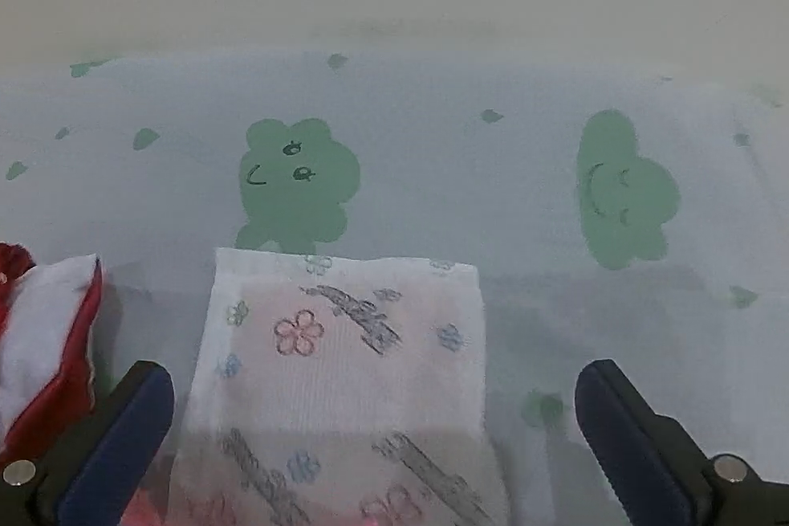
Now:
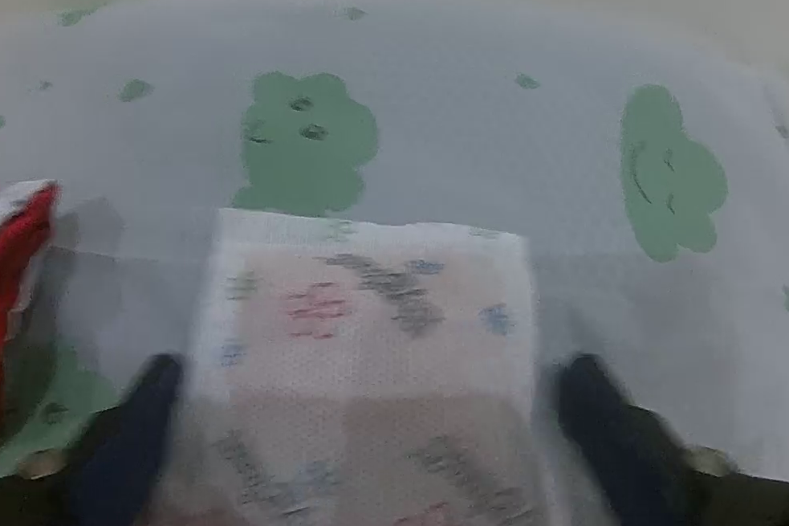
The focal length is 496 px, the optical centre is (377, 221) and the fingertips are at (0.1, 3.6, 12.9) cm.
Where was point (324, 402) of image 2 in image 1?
[305, 407]
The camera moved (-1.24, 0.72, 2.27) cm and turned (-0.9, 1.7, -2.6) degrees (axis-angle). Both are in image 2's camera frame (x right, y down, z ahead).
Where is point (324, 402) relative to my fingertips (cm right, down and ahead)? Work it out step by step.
Same point in image 1: (305, 407)
Lens distortion: small
With the camera's turn undone = (305, 407) rotated by (0.9, -1.7, 2.6) degrees = (282, 395)
Parallax in x = 282 − 324 = -42 px
Pixels from centre = 282 − 377 = -95 px
Depth = (focal length × move right − pixels from centre × move ahead) / parallax = (496 × (-1.24) − (-95) × 2.27) / (-42) = (-615.04 − (-215.65)) / (-42) = -399.39 / (-42) = 9.5 cm
Right of the camera ≈ -1.1 cm
Down from the camera ≈ 3.7 cm
From the fingertips = (right, down, depth) − fingertips = (-1.1, 3.7, 9.5) − (0.1, 3.6, 12.9) = (-1.2, 0.1, -3.4) cm
Between the fingers? maybe
